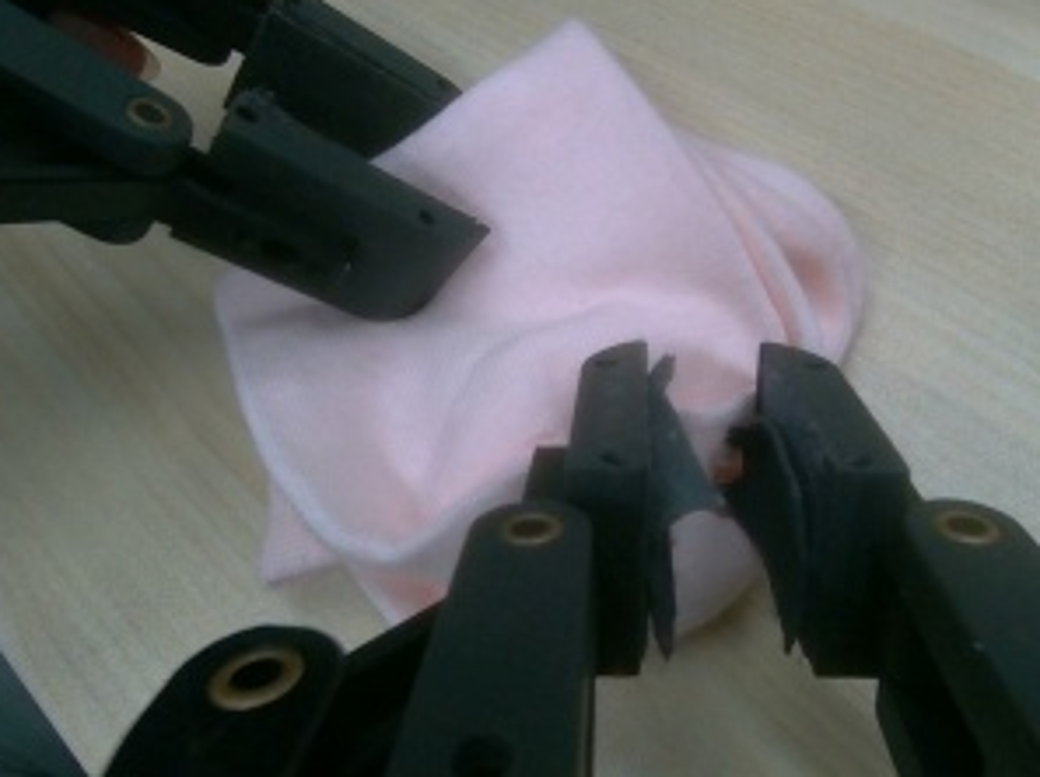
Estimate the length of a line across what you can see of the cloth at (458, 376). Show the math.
True span ≈ 9.9 cm
Endpoints: (269, 518), (751, 157)
Apparent span = √((751 − 269)² + (518 − 157)²) = 602 px
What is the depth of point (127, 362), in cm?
15.4
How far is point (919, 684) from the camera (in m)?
0.065
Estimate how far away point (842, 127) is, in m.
0.140
